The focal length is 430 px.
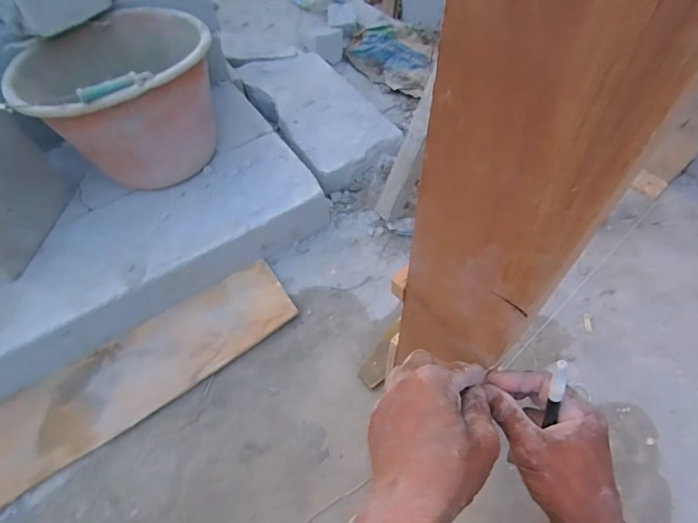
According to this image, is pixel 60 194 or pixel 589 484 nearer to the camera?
pixel 589 484

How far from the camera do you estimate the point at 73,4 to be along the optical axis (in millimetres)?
697

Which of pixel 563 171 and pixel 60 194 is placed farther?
pixel 60 194

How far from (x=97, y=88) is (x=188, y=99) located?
0.128 m

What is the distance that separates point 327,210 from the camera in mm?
826

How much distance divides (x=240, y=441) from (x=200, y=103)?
21.07 inches

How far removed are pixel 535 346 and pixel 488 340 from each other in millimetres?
410

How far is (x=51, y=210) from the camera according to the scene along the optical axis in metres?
0.734

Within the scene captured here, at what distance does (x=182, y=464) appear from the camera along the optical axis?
0.621 meters

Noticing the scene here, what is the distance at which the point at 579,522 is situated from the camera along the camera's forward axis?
0.290 meters

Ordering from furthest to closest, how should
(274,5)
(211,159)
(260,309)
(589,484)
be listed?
(274,5)
(211,159)
(260,309)
(589,484)

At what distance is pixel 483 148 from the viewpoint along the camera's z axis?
8.84 inches

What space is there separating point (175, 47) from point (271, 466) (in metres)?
0.708

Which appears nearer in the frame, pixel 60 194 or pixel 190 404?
pixel 190 404

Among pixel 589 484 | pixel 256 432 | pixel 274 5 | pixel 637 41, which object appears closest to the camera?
pixel 637 41

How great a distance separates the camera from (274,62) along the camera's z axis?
41.86 inches

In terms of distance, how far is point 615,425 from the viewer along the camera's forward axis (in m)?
0.619

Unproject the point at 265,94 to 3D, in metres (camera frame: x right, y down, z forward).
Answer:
(-0.189, -0.383, 0.992)

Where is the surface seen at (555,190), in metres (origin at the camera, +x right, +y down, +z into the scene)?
(0.101, -0.035, 0.204)

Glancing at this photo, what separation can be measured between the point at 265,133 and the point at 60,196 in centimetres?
37.1

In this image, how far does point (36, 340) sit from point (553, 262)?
709 mm

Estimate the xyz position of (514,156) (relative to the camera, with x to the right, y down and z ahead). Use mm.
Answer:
(83, -53, 212)

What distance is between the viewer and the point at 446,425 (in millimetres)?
266
